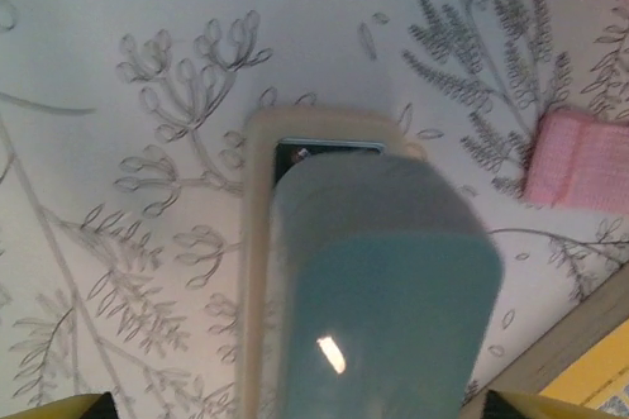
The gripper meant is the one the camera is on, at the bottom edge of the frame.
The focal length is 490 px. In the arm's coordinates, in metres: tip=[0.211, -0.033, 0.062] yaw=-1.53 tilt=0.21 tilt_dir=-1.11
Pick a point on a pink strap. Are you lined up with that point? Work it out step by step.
Pink strap: pixel (615, 165)
Spot straight below the gripper: (263, 293)
Gap right in the image ≈ 0.103 m
Gap up in the image ≈ 0.033 m
Image right, in the arm's axes = (cos(yaw), sin(yaw)) = (cos(-1.53), sin(-1.53)) = (0.041, -0.999)
Image up, in the arm's axes = (-sin(yaw), cos(yaw)) = (0.999, 0.041)
Move = gap right × image right + gap up × image up = 0.103 × (0.041, -0.999) + 0.033 × (0.999, 0.041) = (0.037, -0.102) m
New position = tip + move = (0.211, -0.033) + (0.037, -0.102) = (0.248, -0.135) m
Length of the move = √(0.037² + (-0.102)²) = 0.109 m
Lined up (within 0.02 m)? 0.109 ≥ 0.02, so no
